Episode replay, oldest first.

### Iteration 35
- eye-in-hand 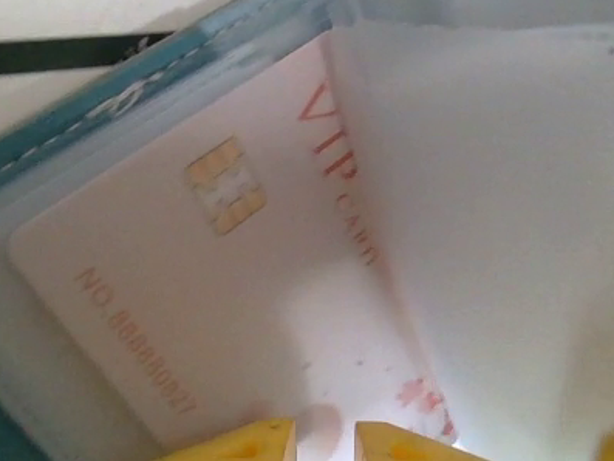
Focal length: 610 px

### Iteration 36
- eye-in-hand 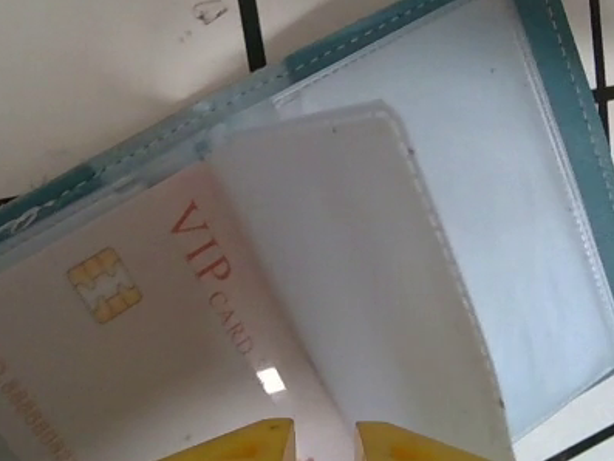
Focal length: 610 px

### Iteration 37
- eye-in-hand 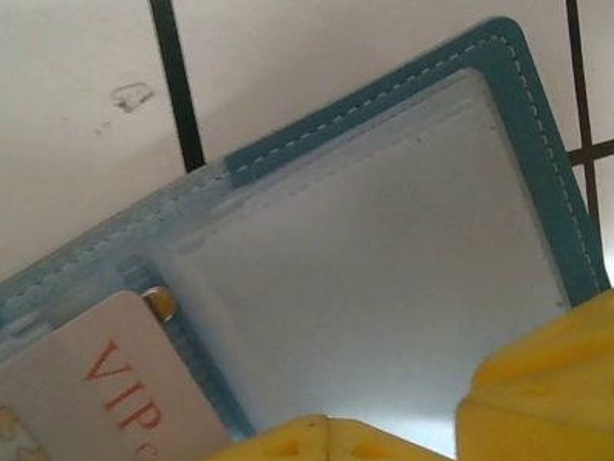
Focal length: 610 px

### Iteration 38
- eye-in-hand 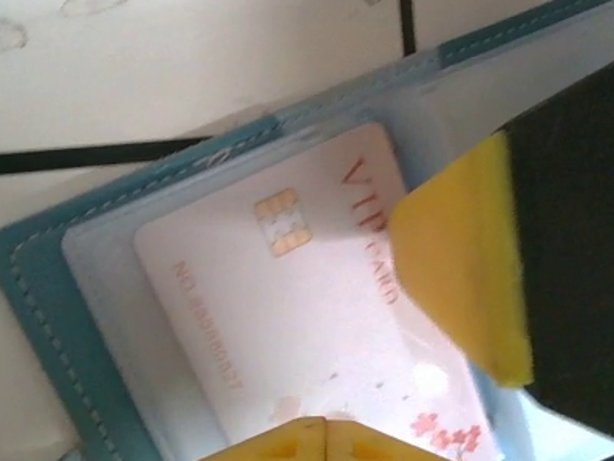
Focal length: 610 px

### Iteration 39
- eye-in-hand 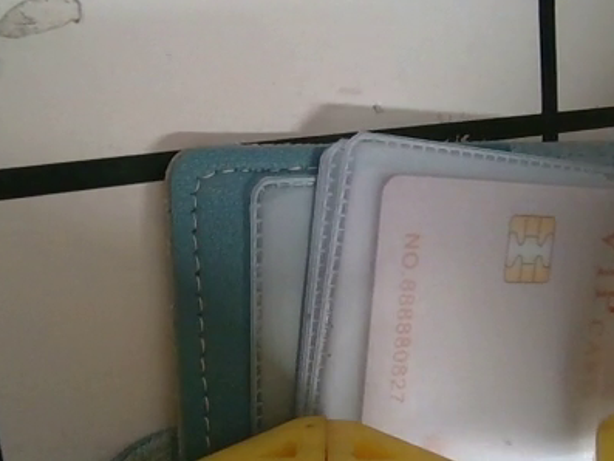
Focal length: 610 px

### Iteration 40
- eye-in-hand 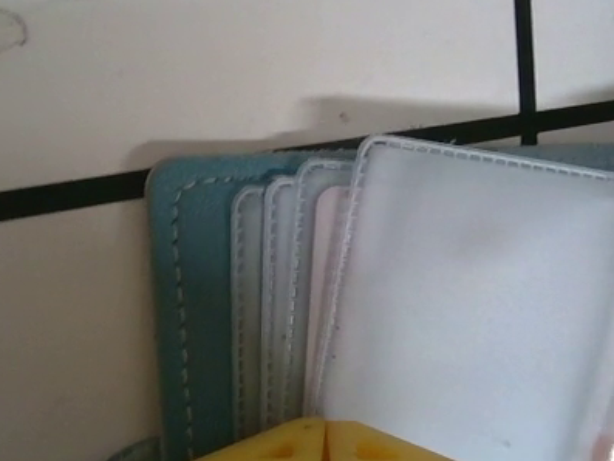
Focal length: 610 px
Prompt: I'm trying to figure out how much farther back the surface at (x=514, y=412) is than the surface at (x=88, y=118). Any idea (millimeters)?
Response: Roughly 22 mm.

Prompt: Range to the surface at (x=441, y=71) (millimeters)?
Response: I'd say 101 mm.

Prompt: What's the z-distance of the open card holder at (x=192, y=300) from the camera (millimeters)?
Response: Roughly 87 mm from the viewpoint.

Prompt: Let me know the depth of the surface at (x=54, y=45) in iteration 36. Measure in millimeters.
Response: Roughly 107 mm.

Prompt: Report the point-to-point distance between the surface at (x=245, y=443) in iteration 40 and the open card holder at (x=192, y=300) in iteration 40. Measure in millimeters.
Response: ~21 mm

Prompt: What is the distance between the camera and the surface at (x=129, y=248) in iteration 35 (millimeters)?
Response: Roughly 85 mm.

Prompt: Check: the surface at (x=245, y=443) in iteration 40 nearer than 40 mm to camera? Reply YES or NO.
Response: NO

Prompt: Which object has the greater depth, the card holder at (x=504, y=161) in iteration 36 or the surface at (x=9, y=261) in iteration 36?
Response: Looks like the card holder at (x=504, y=161) in iteration 36.

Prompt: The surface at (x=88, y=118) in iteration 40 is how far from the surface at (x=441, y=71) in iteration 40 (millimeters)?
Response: ~56 mm

